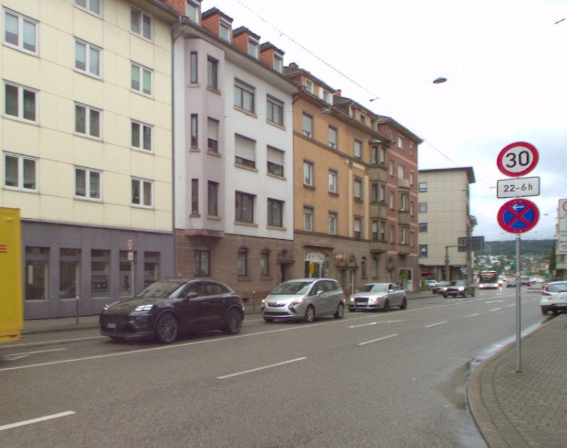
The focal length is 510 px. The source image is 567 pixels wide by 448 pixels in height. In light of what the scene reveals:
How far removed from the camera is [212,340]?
41.7ft

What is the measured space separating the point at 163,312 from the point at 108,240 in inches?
388

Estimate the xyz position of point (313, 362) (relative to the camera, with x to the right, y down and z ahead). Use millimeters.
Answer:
(524, 2622, 9946)

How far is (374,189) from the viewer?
4864 centimetres

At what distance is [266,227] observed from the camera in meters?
32.4

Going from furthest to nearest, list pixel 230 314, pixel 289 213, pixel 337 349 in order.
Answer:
pixel 289 213 > pixel 230 314 > pixel 337 349

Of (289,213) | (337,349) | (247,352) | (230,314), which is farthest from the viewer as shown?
(289,213)

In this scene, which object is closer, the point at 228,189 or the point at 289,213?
the point at 228,189

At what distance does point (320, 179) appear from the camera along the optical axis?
3975 cm

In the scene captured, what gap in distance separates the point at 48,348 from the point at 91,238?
9.87m

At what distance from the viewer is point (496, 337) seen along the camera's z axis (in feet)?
52.2

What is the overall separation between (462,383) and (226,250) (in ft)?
67.6

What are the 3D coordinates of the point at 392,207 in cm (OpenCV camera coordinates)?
(980, -140, 5312)

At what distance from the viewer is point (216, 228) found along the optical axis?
87.7ft

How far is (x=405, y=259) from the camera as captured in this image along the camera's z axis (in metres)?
55.8

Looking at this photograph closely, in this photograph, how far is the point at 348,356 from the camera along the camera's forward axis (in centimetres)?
1100

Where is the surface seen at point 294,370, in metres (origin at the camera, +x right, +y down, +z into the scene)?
(0.16, 2.51, 8.99)

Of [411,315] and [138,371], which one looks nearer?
[138,371]

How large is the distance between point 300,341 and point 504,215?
5557mm

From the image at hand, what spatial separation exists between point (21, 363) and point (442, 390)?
7.03m

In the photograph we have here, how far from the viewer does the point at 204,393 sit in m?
6.85

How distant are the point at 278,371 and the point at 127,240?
40.8 ft

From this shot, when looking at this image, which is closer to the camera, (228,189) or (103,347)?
(103,347)
